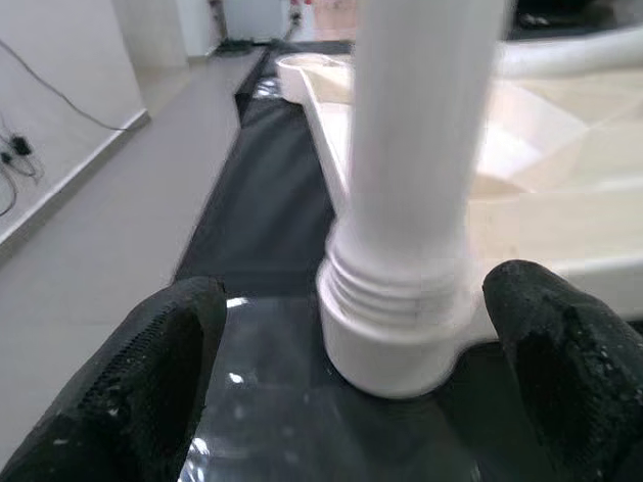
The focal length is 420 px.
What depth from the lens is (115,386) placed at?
0.06 meters

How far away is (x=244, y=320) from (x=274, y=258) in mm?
39

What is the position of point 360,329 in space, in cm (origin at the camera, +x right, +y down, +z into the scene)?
(1.1, 2.5, 11.8)

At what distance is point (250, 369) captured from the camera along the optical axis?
14.2cm

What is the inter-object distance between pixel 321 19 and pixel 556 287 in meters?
1.07

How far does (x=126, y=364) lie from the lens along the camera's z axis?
0.06m

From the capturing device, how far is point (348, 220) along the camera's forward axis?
11.6 cm

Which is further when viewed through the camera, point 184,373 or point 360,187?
point 360,187

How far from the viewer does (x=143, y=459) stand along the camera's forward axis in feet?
0.20

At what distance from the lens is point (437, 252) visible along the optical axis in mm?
108

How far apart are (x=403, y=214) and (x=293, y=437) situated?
0.07m

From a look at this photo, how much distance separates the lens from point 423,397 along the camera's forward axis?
12.8 centimetres

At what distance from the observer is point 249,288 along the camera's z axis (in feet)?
0.57

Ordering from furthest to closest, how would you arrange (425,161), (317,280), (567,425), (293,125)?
(293,125) → (317,280) → (425,161) → (567,425)

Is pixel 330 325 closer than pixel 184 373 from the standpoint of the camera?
No

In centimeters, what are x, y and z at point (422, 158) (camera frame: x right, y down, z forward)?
(2.3, -1.9, 9.2)

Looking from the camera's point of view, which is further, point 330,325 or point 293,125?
point 293,125

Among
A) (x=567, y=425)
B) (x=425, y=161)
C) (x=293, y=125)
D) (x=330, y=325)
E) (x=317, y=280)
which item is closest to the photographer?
(x=567, y=425)

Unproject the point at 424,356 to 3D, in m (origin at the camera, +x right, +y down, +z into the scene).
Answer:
(0.029, 0.033, 0.116)

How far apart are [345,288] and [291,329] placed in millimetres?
46

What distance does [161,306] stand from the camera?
3.06 inches
